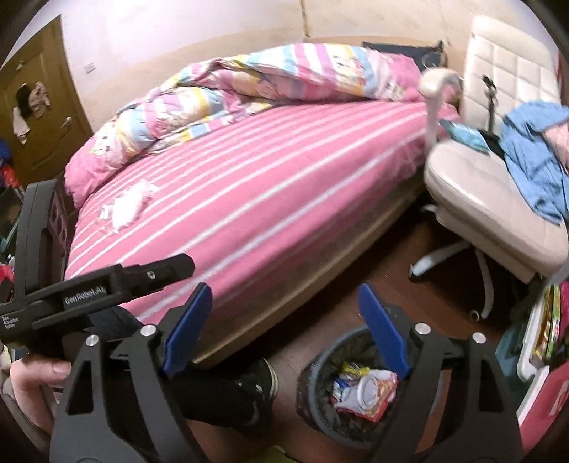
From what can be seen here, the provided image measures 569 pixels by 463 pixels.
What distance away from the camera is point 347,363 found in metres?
0.512

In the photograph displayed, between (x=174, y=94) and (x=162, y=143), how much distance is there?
0.805 feet

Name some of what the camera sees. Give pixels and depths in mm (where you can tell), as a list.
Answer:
- bed (267, 199): 428 mm
- crumpled white tissue (130, 208): 440 mm
- black shoe (256, 388): 513 mm
- bunched patterned quilt (267, 78): 727 mm
- brown door (39, 118)
- white cup (366, 386): 433 mm

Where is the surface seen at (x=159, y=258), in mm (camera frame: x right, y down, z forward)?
(-237, 55, 363)

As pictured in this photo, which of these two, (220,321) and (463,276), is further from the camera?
(463,276)

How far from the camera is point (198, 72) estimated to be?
2.270 ft

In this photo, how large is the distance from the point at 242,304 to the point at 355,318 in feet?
1.482

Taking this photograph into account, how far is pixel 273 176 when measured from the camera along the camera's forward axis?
45.4 cm

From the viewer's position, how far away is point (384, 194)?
0.575 metres

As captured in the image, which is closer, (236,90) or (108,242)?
(108,242)

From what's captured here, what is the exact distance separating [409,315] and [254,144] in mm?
765

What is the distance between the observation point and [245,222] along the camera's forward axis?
0.409 metres

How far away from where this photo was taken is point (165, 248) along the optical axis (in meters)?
0.373

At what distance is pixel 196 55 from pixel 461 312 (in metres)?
2.489

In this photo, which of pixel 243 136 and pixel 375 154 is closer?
pixel 375 154

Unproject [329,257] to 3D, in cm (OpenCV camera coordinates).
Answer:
(11.3, 7.3, 55.8)

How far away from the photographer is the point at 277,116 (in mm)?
748

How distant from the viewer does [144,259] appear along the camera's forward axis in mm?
359
